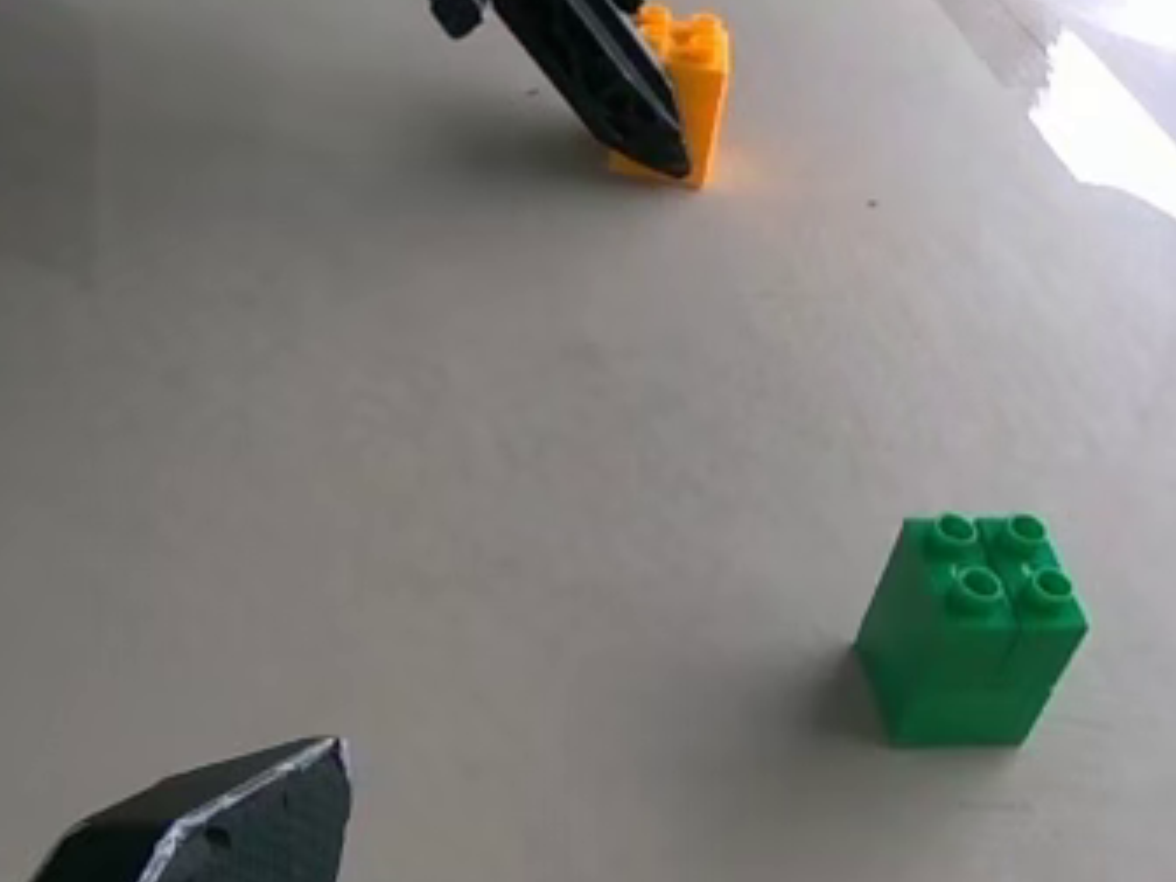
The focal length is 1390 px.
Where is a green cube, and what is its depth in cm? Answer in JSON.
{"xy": [971, 631], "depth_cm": 25.5}
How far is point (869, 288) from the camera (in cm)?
39.6
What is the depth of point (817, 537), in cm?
32.0
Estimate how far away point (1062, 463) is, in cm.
35.9
